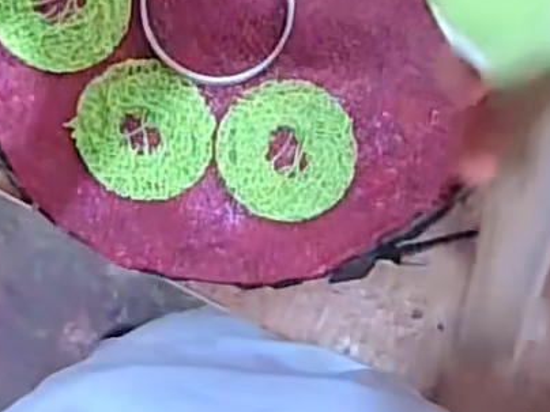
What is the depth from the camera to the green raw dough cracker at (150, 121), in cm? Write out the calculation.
Edges: (67, 124), (216, 124)
Actual span across the line of sight ≈ 8.7 cm
Span in pixels = 216 − 67 = 149 px
Focal length ≈ 810 px
Depth = focal length × actual span / span in pixels = 810 × 8.7 / 149 = 47.3 cm
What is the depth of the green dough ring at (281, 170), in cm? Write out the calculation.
Edges: (288, 79), (288, 223)
Actual span across the line of sight ≈ 8.5 cm
Span in pixels = 223 − 79 = 144 px
Depth = focal length × actual span / span in pixels = 810 × 8.5 / 144 = 47.8 cm
